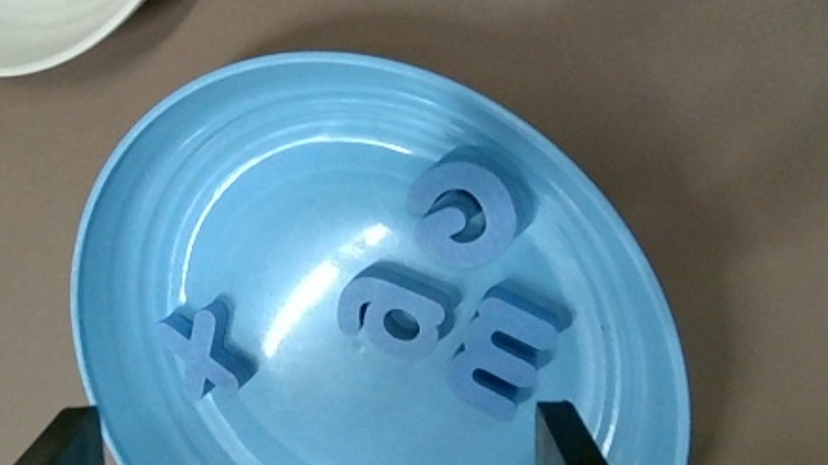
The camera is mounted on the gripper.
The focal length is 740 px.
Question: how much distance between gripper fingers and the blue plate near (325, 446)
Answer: 0.101 meters away.

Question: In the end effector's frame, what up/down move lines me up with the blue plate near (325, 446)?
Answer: Shift 0.054 meters down.

